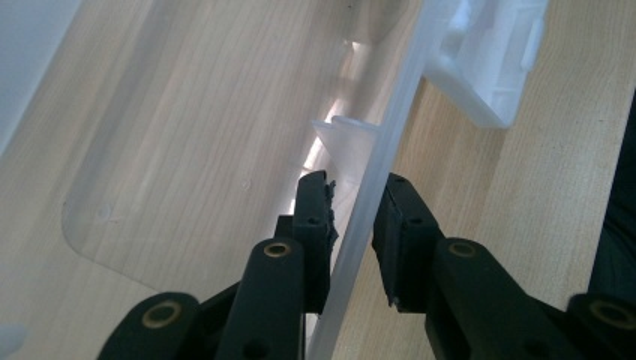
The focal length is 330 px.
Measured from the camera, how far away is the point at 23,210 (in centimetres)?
20.7

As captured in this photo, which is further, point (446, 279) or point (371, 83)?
point (371, 83)

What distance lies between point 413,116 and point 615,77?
101mm

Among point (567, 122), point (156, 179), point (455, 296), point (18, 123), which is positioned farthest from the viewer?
point (18, 123)

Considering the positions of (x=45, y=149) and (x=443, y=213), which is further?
(x=45, y=149)

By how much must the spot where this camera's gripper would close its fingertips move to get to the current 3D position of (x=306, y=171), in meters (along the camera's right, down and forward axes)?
(-0.016, -0.012, 0.070)

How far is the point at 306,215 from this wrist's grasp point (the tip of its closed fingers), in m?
0.03

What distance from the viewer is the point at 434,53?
74 mm

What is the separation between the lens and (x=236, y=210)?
18.6 centimetres

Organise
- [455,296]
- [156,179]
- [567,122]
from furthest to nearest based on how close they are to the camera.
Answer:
[156,179]
[567,122]
[455,296]

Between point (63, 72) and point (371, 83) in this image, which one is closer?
point (371, 83)

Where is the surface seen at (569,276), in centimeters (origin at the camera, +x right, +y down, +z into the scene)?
(11.9, 4.6, 15.3)

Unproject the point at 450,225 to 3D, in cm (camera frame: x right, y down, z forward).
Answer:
(6.7, 2.3, 16.5)

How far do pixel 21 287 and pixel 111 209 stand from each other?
74mm

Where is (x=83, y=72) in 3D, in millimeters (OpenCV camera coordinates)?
(-158, -72, 216)

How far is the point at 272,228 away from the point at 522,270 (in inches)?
5.04

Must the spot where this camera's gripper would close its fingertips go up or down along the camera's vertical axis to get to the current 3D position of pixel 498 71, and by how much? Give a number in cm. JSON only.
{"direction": "up", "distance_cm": 4.8}

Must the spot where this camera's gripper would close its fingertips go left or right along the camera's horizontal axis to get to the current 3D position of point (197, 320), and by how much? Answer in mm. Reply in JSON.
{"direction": "left", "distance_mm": 31}

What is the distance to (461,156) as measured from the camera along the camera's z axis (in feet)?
0.56

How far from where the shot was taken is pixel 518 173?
16.4 centimetres

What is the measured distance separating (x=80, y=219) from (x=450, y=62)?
223mm

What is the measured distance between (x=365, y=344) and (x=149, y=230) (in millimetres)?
138

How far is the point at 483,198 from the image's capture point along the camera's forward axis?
165mm

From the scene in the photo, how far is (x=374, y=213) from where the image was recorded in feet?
0.27

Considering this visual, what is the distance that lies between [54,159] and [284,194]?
0.511 ft

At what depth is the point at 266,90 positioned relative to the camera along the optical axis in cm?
19.4

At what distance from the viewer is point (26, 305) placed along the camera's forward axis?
0.643 feet
